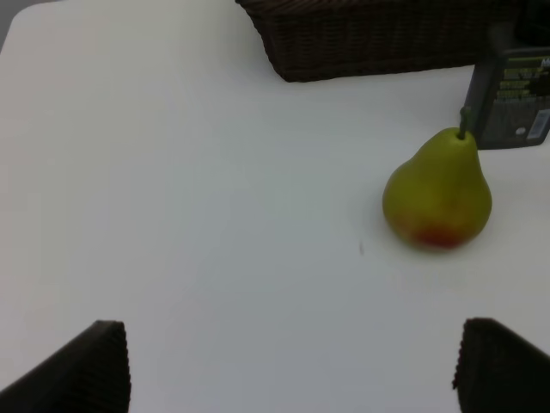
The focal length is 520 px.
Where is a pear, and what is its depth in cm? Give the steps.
Position in the image: (436, 202)
Edges: (400, 235), (479, 163)
Size in the image = sqrt((479 - 400)^2 + (235 - 163)^2) = 107 px
Actual size ≈ 7.0 cm
Depth = focal length * actual size / size in the image = 520 * 7.0 / 107 = 34.0 cm
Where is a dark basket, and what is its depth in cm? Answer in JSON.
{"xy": [315, 39], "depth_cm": 45.3}
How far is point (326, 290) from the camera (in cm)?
35.2
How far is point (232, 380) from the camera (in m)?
0.318
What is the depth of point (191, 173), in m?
0.419
